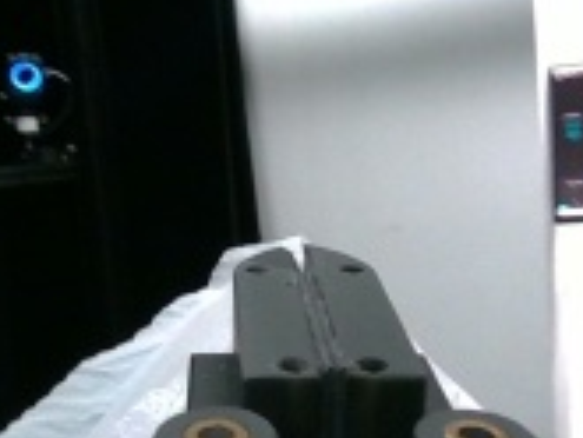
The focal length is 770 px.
> What distance is the point at (x=143, y=277) from the camera at?
A: 172 cm
B: 318 cm
A
> Based on this photo, what's the distance between the point at (x=270, y=181) and the point at (x=450, y=150)?
A: 89 cm
B: 26 cm
C: 48 cm
C
> How big is the depth gap between the point at (x=270, y=181) and the point at (x=224, y=111)?
A: 89 cm
B: 22 cm
C: 45 cm
C
> Give the depth of the point at (x=450, y=150) relative to the camera.
A: 186 cm
B: 328 cm
C: 580 cm
D: 1026 cm
A
> At what distance from the camera does the point at (x=429, y=270) appear?
A: 99 cm
B: 190 cm
C: 712 cm
D: 368 cm
B
> what is distance of the point at (x=333, y=33) to the camera
A: 560 cm
B: 951 cm
C: 330 cm
D: 194 cm
D
> Less than 80 cm from the camera: is that where the point at (x=295, y=83) is?
A: No
B: Yes
A
